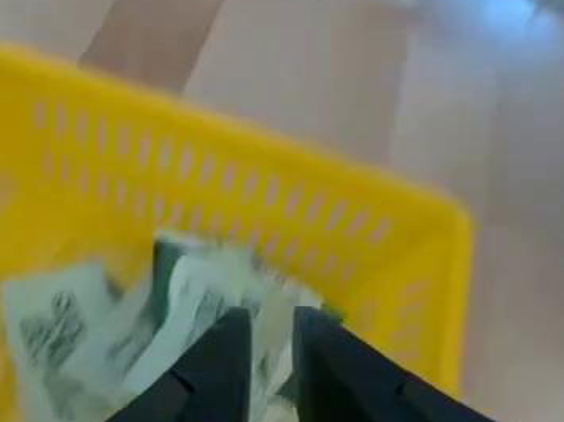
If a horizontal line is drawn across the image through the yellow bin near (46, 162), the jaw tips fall below it.
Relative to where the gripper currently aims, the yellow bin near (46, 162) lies 6.6 cm to the left and 2.0 cm up.
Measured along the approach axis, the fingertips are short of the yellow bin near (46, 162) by 7.9 cm.
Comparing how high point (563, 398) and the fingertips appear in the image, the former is lower.
